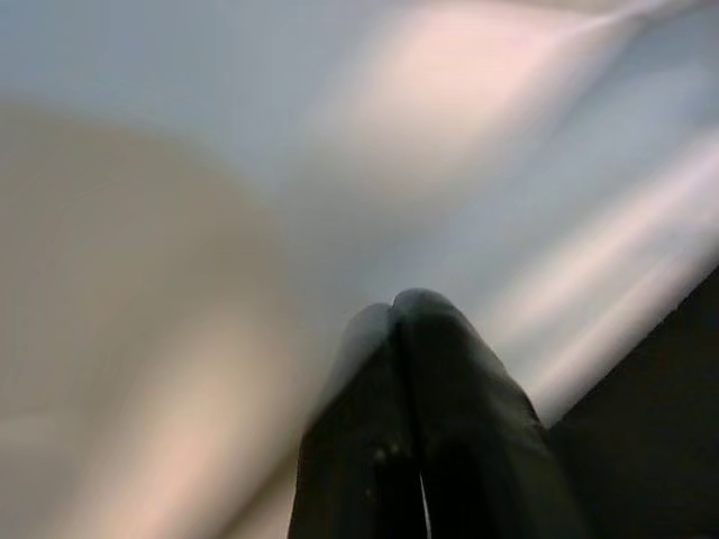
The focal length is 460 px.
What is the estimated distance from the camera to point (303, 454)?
6.2 cm

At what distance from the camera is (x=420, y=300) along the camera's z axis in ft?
0.271

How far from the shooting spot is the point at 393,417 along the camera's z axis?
0.199ft
